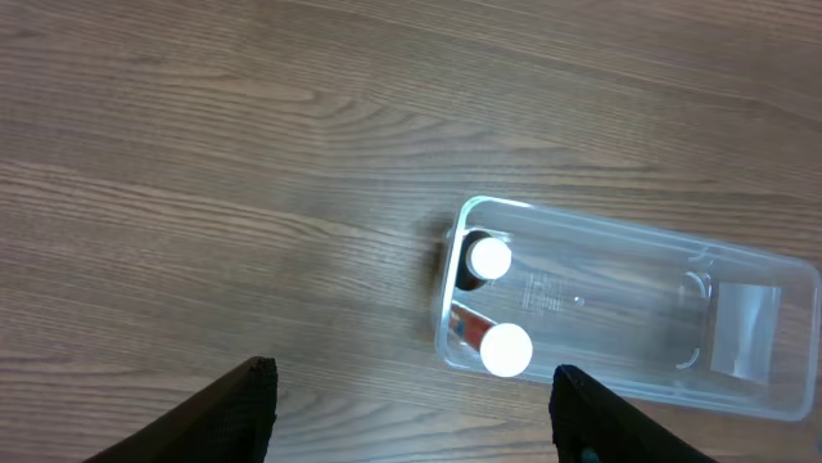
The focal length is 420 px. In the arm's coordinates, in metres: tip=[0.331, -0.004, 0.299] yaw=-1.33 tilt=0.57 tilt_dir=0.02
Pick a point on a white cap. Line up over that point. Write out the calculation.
White cap: pixel (506, 347)
Where the gripper would land: (366, 299)
Error right in the image ≈ 0.085 m
Error up in the image ≈ -0.023 m
Image right, in the arm's axes = (cos(yaw), sin(yaw)) = (cos(-1.33), sin(-1.33)) = (0.238, -0.971)
Image up, in the arm's axes = (-sin(yaw), cos(yaw)) = (0.971, 0.238)
Move = error right · image right + error up · image up = 0.085 · (0.238, -0.971) + (-0.023) · (0.971, 0.238) = (-0.002, -0.088) m
Goal = tip + move = (0.331, -0.004) + (-0.002, -0.088) = (0.329, -0.092) m
Distance to move = √((-0.002)² + (-0.088)²) = 0.088 m
Lined up already (within 0.02 m)? 0.088 ≥ 0.02, so no
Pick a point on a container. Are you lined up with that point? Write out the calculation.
Container: pixel (677, 313)
Where the gripper would land: (366, 299)
Error right in the image ≈ 0.326 m
Error up in the image ≈ -0.015 m
Image right, in the arm's axes = (cos(yaw), sin(yaw)) = (cos(-1.33), sin(-1.33)) = (0.238, -0.971)
Image up, in the arm's axes = (-sin(yaw), cos(yaw)) = (0.971, 0.238)
Move = error right · image right + error up · image up = 0.326 · (0.238, -0.971) + (-0.015) · (0.971, 0.238) = (0.063, -0.320) m
Goal = tip + move = (0.331, -0.004) + (0.063, -0.320) = (0.394, -0.324) m
Distance to move = √(0.063² + (-0.320)²) = 0.326 m
Lined up (within 0.02 m)? 0.326 ≥ 0.02, so no
